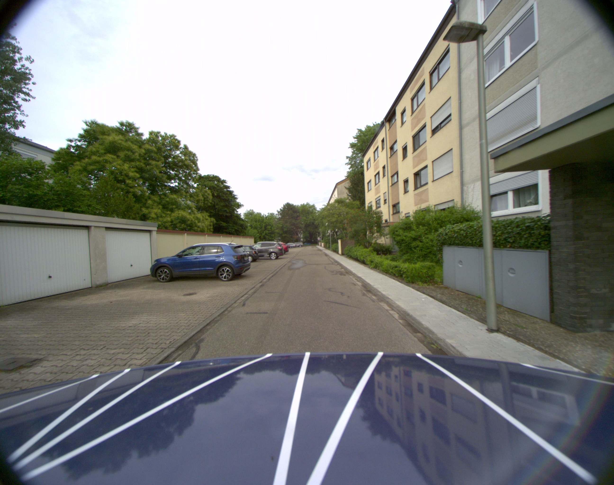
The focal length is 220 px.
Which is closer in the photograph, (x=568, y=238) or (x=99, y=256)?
(x=568, y=238)

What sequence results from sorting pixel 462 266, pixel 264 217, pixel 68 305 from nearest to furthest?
pixel 462 266
pixel 68 305
pixel 264 217

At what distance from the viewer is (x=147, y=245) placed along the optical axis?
426 inches

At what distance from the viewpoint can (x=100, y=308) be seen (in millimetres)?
5931

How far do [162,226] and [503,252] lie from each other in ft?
66.5

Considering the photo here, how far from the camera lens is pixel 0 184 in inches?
389

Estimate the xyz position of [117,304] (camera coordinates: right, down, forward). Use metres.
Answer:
(-5.49, 1.73, 6.22)

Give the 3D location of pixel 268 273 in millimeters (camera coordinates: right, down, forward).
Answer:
(-2172, 1563, 11718)

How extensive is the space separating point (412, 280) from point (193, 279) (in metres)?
8.06

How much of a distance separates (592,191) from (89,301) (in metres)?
11.4

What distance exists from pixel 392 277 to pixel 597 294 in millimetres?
5129

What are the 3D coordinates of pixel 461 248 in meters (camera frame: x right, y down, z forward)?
(3.53, 0.08, 4.98)

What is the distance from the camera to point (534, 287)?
3395 mm

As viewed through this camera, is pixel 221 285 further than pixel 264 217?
No

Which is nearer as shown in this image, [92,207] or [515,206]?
[515,206]

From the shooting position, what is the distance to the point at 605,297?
2769mm

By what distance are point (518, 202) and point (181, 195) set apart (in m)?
25.9

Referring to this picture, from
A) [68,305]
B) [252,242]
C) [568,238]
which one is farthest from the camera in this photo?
[252,242]

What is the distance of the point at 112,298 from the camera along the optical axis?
23.1ft

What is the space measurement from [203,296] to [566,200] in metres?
8.42

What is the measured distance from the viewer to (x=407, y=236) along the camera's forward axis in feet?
31.2

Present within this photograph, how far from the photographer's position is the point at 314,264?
15612 millimetres

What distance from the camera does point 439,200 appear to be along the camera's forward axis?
503 inches
